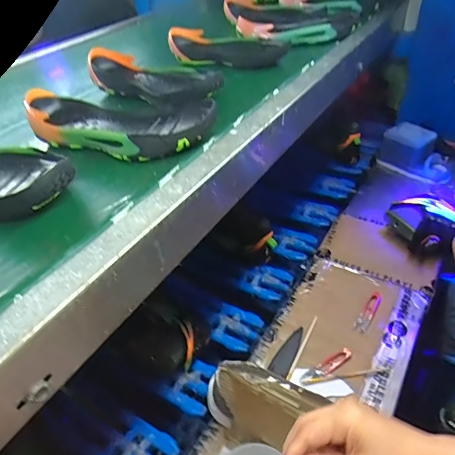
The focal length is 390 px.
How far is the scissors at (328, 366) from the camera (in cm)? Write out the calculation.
Opposite edges: (302, 384), (351, 352)
Actual size across the view ≈ 9.9 cm
Size in the image = sqrt((351 - 302)^2 + (384 - 352)^2) = 59 px
Distance from the camera = focal length * actual size / size in the image = 390 * 9.9 / 59 = 65.4 cm
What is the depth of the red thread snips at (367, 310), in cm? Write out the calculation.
Opposite edges: (378, 292), (358, 330)
Actual size across the view ≈ 8.1 cm
Size in the image = sqrt((378 - 358)^2 + (330 - 292)^2) = 43 px
Distance from the camera = focal length * actual size / size in the image = 390 * 8.1 / 43 = 73.5 cm
